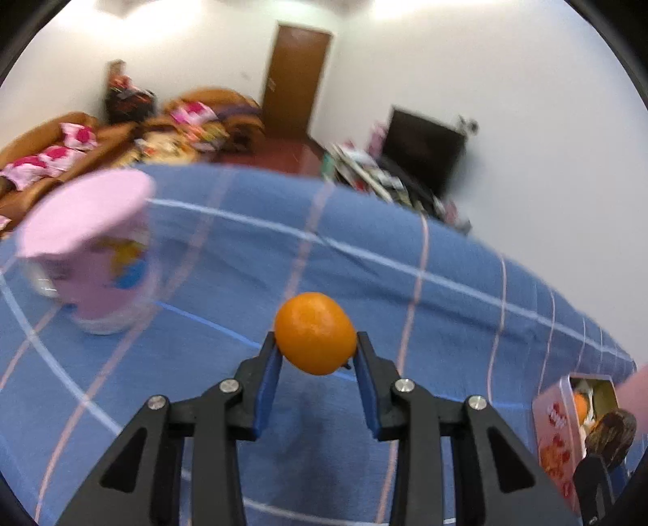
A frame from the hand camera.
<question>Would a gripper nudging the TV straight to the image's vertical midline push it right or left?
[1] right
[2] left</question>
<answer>2</answer>
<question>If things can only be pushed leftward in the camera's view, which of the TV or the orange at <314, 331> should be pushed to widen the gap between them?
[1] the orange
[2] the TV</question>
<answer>1</answer>
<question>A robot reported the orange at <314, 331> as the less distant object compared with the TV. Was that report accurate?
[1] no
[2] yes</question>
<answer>2</answer>
